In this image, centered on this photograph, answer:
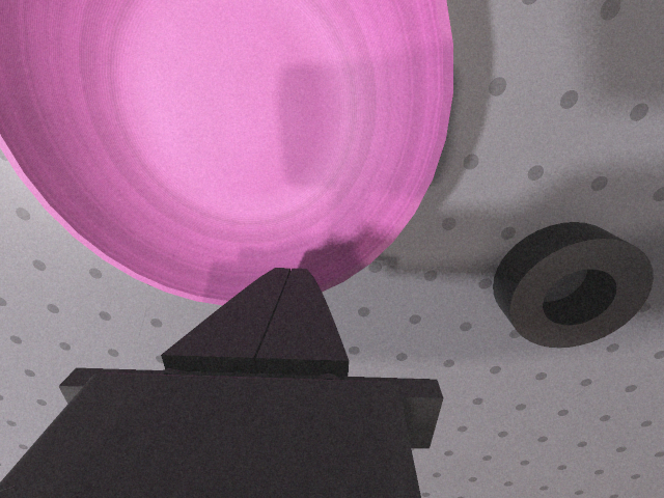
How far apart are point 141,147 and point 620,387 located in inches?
11.94

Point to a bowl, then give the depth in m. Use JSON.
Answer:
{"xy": [226, 130], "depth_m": 0.130}

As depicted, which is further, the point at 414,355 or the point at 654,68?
the point at 414,355

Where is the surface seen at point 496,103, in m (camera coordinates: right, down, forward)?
(0.067, -0.059, 0.126)

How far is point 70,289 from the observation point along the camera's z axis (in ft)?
0.574

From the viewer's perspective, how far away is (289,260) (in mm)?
142

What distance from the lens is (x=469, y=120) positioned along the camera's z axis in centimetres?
12.9

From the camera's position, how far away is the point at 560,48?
0.384ft

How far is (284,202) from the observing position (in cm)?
14.4

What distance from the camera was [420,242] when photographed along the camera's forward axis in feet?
0.510

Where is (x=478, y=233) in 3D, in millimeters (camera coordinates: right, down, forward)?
(72, -7, 152)

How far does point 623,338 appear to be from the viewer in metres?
0.179

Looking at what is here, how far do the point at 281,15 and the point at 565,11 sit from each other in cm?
10.3

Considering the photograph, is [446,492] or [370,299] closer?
[370,299]

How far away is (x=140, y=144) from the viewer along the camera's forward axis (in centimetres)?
13.3

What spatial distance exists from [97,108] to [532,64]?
0.171 meters

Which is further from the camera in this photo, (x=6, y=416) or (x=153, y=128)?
(x=6, y=416)

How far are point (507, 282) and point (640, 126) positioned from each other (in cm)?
8.3
